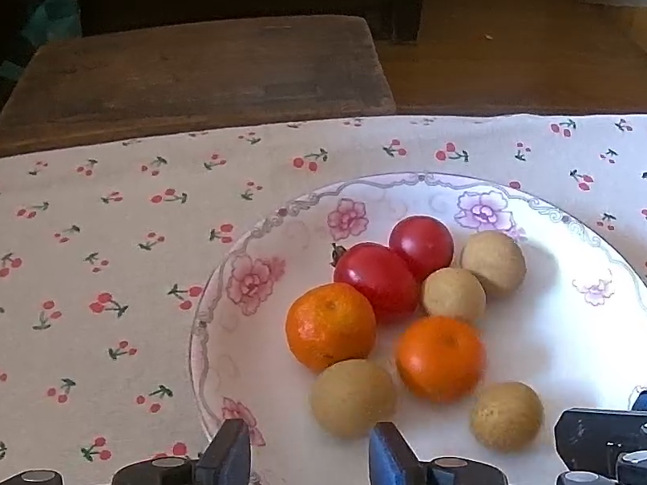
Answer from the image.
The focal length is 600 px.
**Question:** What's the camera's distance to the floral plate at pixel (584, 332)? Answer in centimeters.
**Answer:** About 24 cm from the camera.

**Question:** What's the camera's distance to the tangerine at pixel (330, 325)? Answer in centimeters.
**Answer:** About 22 cm from the camera.

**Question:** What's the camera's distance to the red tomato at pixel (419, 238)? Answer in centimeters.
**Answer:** About 25 cm from the camera.

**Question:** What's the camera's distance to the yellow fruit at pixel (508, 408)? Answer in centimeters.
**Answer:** About 20 cm from the camera.

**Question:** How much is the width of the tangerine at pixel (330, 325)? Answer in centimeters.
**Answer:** Something like 3 cm.

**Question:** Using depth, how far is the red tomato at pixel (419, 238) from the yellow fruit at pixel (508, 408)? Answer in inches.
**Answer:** My estimate is 3 in.

